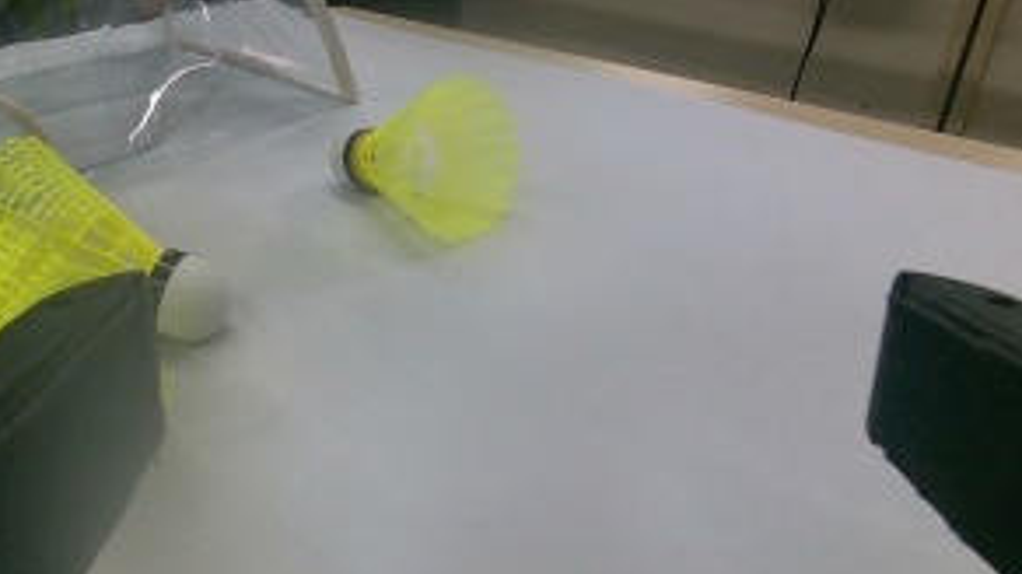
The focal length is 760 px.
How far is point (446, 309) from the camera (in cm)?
26.1
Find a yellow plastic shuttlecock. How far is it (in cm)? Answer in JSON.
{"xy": [435, 159], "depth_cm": 33.0}
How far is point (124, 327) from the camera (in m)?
0.078
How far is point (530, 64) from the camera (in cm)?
51.8
